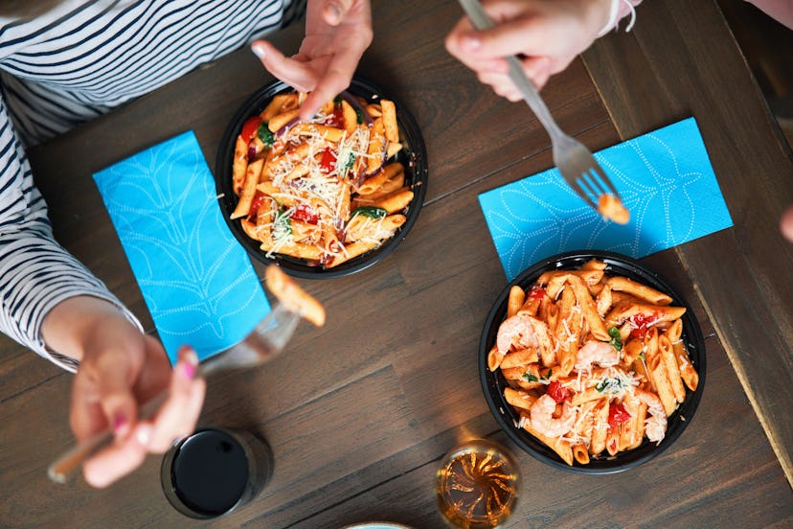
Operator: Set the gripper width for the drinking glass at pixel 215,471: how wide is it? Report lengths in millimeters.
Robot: about 93 millimeters
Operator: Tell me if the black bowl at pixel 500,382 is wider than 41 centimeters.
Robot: no
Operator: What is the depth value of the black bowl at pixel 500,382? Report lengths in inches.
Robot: about 28.3 inches
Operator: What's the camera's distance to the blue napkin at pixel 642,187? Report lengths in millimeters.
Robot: about 742 millimeters
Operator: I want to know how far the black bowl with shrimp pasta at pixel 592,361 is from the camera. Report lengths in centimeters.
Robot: about 69.5 centimeters
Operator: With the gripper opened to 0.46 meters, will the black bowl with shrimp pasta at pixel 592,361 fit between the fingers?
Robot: yes
